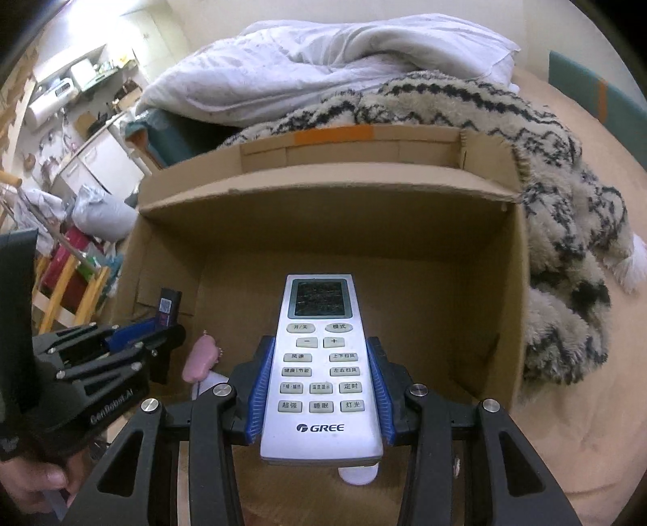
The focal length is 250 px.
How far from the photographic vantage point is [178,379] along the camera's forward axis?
229 millimetres

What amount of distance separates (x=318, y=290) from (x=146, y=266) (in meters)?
0.170

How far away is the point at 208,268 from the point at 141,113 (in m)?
0.433

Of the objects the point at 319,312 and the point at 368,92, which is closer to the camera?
the point at 319,312

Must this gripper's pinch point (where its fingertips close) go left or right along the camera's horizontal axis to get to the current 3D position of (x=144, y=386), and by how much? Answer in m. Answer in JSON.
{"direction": "left", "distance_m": 0.101}

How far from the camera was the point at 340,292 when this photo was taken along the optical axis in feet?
0.477

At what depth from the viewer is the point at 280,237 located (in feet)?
0.656

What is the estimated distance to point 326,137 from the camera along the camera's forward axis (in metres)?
0.262

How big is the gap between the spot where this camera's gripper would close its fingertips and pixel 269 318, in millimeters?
108

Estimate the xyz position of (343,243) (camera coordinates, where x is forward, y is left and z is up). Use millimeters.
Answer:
(192, -17, 29)

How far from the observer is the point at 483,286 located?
0.136 meters

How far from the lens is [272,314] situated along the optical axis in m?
0.226

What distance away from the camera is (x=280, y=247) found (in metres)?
0.229

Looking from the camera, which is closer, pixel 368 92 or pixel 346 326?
pixel 346 326

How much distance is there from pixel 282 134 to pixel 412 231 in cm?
23.0

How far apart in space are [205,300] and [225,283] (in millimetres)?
33

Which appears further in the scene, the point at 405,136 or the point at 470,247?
the point at 405,136

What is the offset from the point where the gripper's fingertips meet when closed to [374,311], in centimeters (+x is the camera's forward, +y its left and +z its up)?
(6.9, -4.2, 1.2)

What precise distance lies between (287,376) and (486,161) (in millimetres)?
184

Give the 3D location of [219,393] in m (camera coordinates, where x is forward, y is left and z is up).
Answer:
(0.072, 0.034, -0.037)

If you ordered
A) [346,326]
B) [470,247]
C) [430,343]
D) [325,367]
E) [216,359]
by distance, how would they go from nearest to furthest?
[325,367] < [346,326] < [470,247] < [430,343] < [216,359]

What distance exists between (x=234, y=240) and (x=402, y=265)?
0.156 m

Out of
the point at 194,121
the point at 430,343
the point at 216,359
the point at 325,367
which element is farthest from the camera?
the point at 194,121

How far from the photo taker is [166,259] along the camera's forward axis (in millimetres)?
214

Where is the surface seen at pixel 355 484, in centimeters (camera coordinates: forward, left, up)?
(12.6, -2.2, -13.7)

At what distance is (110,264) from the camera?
114.7 centimetres

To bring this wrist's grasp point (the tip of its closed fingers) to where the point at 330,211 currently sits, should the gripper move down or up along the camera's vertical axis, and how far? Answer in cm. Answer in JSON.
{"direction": "up", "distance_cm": 7.7}
